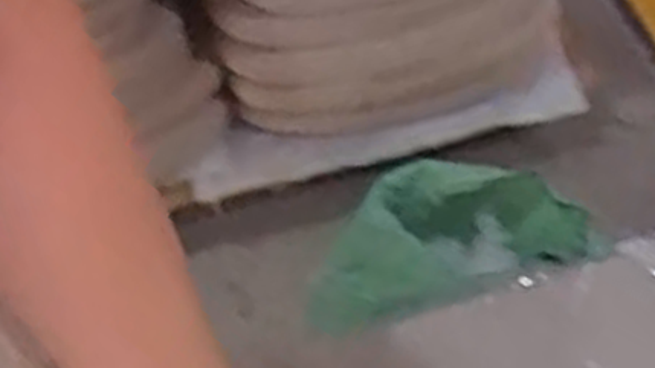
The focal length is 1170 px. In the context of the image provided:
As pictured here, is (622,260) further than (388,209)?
No

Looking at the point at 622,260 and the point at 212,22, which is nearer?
the point at 622,260

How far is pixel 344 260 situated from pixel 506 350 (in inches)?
12.53

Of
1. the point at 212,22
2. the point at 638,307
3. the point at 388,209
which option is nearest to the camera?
the point at 638,307

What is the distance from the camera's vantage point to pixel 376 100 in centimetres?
152.8

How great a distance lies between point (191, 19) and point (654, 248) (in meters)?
0.879

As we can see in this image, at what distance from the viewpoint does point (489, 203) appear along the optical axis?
921 millimetres

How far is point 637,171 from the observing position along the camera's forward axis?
5.601 ft

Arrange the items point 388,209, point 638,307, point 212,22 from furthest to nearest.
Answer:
1. point 212,22
2. point 388,209
3. point 638,307

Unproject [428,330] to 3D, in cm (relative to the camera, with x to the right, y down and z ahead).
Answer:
(5.8, 8.5, 67.1)

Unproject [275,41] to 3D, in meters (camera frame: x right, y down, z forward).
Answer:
(-0.064, -0.174, 1.452)

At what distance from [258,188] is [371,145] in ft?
0.554

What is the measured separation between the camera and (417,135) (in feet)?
5.218

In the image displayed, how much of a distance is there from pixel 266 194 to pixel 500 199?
0.748 m

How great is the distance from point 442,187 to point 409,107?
2.103ft

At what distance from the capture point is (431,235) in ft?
3.073

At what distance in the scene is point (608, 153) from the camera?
1732 millimetres

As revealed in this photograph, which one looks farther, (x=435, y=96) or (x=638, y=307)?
(x=435, y=96)

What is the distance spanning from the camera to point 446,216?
92.2cm

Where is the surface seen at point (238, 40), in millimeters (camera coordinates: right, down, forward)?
(-110, -178, 1464)

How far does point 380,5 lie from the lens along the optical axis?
4.707 ft

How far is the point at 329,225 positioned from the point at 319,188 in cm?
5.3

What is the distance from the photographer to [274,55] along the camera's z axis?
146.7cm
